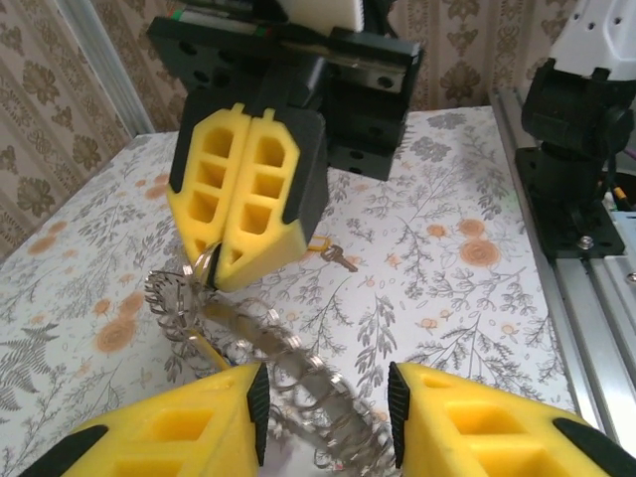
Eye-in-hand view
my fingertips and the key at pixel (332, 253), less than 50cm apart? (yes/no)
Yes.
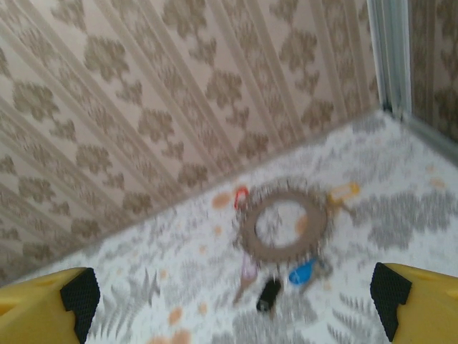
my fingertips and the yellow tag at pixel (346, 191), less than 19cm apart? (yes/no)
No.
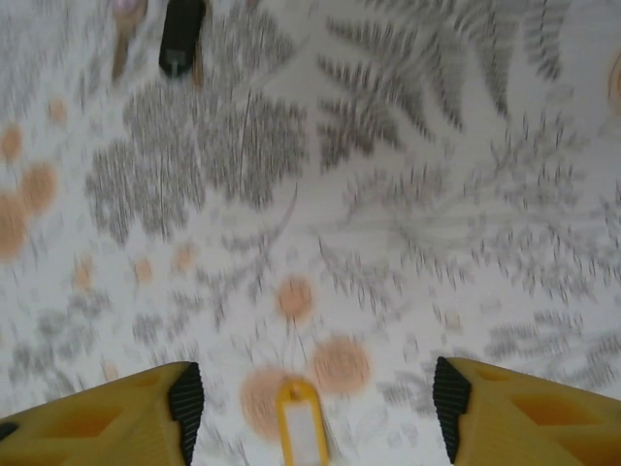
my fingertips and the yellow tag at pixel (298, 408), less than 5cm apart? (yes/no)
No.
